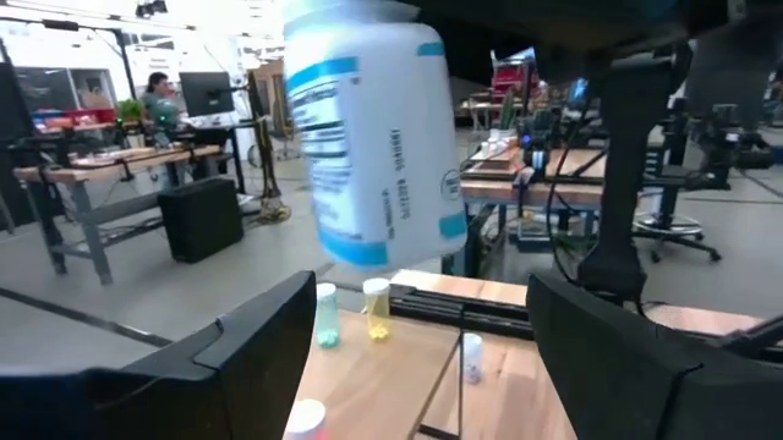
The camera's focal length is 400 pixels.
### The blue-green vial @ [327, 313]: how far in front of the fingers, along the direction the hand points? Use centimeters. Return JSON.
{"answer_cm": 25.1}

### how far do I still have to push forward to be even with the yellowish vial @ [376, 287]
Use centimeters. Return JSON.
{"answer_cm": 26.0}

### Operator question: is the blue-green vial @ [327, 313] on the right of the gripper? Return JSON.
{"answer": false}

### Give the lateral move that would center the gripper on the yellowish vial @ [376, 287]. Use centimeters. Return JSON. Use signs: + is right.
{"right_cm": -2.9}

